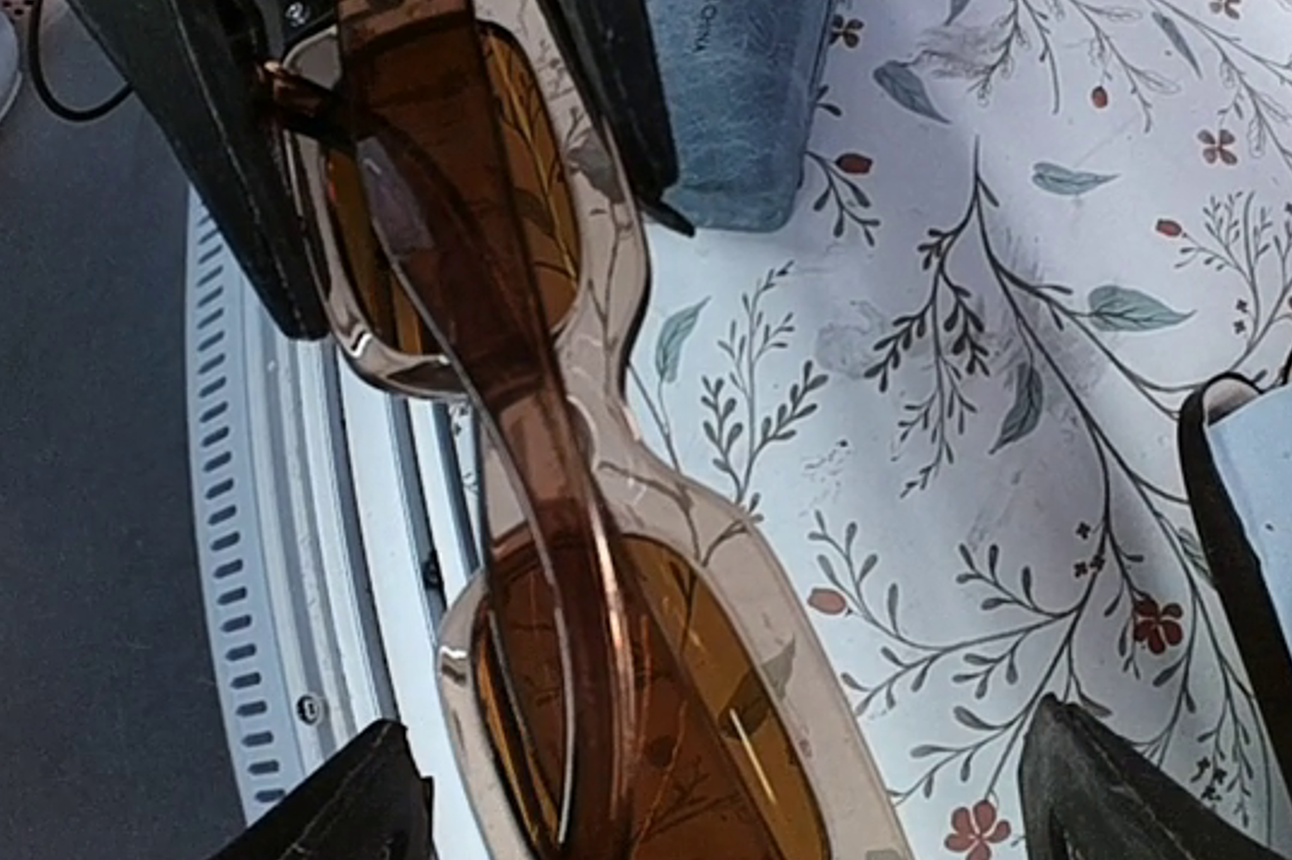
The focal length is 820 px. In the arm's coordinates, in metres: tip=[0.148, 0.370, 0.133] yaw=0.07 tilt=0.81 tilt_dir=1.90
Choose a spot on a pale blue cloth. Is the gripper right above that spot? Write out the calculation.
Pale blue cloth: pixel (1283, 452)
Spot straight below the gripper: (725, 764)
Error right in the picture ≈ 0.120 m
Error up in the picture ≈ 0.047 m
Picture right, in the arm's axes = (cos(yaw), sin(yaw)) = (cos(0.07), sin(0.07)) = (0.998, 0.070)
Picture up, in the arm's axes = (-sin(yaw), cos(yaw)) = (-0.070, 0.998)
Move = error right × picture right + error up × picture up = 0.120 × (0.998, 0.070) + 0.047 × (-0.070, 0.998) = (0.116, 0.055) m
Goal = tip + move = (0.148, 0.370) + (0.116, 0.055) = (0.264, 0.425) m
Length of the move = √(0.116² + 0.055²) = 0.128 m
Lined up (within 0.02 m)? 0.128 ≥ 0.02, so no
